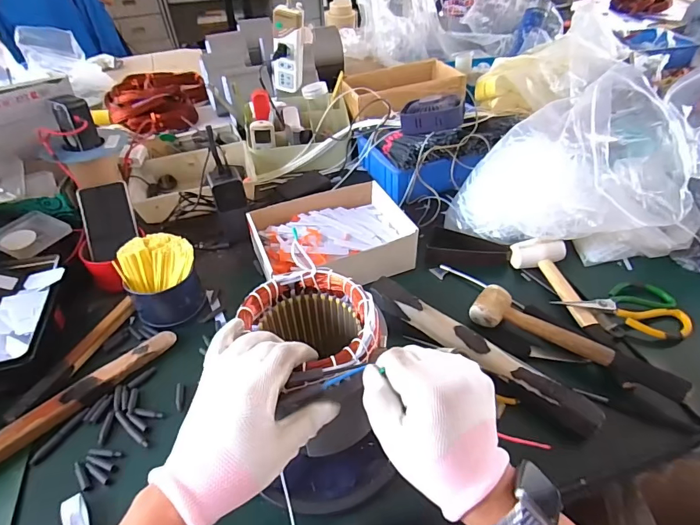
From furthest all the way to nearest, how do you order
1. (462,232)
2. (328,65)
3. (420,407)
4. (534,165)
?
(328,65), (462,232), (534,165), (420,407)

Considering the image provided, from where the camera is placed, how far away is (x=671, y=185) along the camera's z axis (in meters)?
0.587

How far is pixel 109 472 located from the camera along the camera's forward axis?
46.8 centimetres

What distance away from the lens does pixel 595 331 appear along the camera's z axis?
0.579 m

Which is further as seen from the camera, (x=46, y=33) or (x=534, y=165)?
(x=46, y=33)

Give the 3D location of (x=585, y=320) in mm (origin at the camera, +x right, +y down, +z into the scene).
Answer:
(333, 82, 593)

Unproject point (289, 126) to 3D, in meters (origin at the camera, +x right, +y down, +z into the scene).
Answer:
(-0.135, -0.302, 0.931)

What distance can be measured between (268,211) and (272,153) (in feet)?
0.852

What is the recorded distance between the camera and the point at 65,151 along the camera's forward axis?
79.3 cm

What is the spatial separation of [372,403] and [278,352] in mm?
87

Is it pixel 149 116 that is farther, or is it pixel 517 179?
pixel 149 116

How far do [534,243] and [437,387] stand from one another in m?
0.463

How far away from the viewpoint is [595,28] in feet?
3.301

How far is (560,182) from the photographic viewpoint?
63.1cm

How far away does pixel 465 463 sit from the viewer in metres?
0.289

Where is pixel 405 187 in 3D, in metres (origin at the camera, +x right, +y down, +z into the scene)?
(0.108, -0.146, 0.814)

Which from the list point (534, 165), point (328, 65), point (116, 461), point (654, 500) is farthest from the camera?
point (328, 65)

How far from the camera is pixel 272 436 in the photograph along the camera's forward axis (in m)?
0.320

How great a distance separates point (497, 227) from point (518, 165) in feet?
0.344

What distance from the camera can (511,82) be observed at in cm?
95.4

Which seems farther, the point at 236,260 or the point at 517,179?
the point at 236,260

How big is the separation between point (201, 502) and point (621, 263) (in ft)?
2.345

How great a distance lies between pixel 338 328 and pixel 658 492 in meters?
0.988
